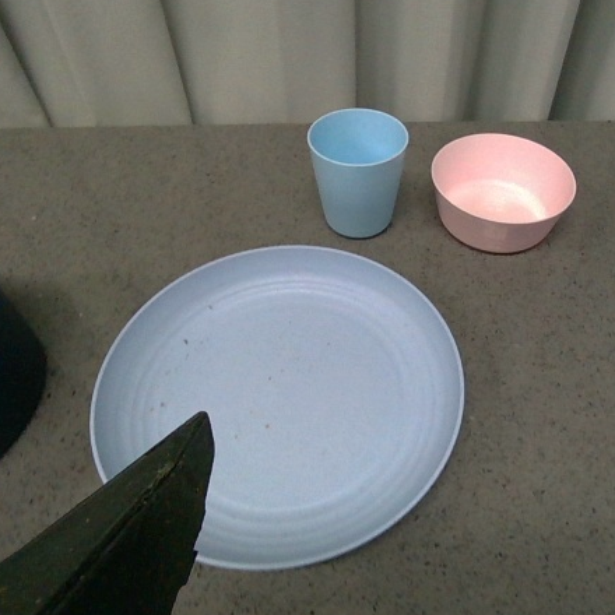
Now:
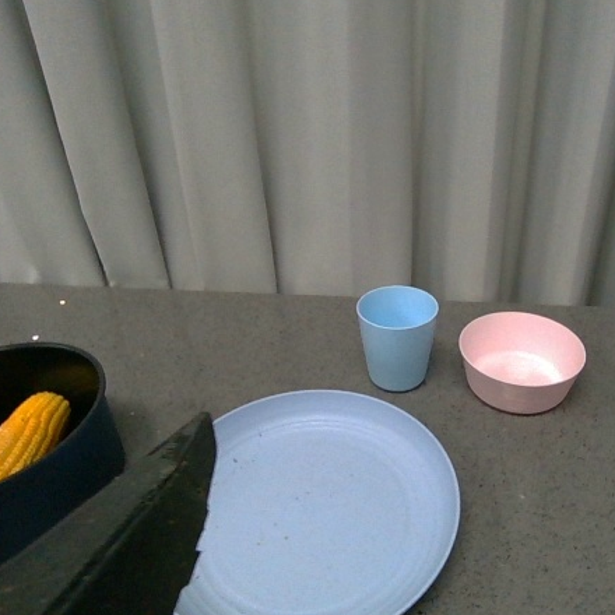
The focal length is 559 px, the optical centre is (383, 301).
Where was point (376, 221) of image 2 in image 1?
[311, 23]
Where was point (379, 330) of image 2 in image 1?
[339, 168]
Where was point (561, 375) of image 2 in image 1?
[546, 208]
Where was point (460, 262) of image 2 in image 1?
[414, 73]
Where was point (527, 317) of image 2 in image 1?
[504, 140]
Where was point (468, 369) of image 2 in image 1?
[443, 206]
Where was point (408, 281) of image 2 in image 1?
[355, 101]
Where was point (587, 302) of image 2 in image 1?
[552, 114]
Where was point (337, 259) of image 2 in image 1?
[264, 76]
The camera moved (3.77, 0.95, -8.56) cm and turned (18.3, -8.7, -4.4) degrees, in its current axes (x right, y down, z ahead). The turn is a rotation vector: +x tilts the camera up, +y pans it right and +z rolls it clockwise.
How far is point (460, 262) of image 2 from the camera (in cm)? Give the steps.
Same point in image 1: (414, 73)
Lens distortion: small
With the camera's turn undone = (414, 73) rotated by (-18.3, 8.7, 4.4) degrees = (506, 267)
Parallax in x = 506 - 460 = 46 px
Pixels from centre = 506 - 383 = 123 px
Depth = (focal length · move right - pixels from centre · move ahead) / parallax = (559 · 3.77 - 123 · (-8.56)) / 46 = (2107.43 - (-1052.88)) / 46 = 3160.31 / 46 = 68.7 cm
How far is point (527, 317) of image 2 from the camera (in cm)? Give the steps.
Same point in image 1: (504, 140)
Lens distortion: small
With the camera's turn undone = (504, 140) rotated by (-18.3, 8.7, 4.4) degrees = (596, 333)
Parallax in x = 596 - 527 = 69 px
Pixels from centre = 596 - 383 = 213 px
Depth = (focal length · move right - pixels from centre · move ahead) / parallax = (559 · 3.77 - 213 · (-8.56)) / 69 = (2107.43 - (-1823.28)) / 69 = 3930.71 / 69 = 57.0 cm
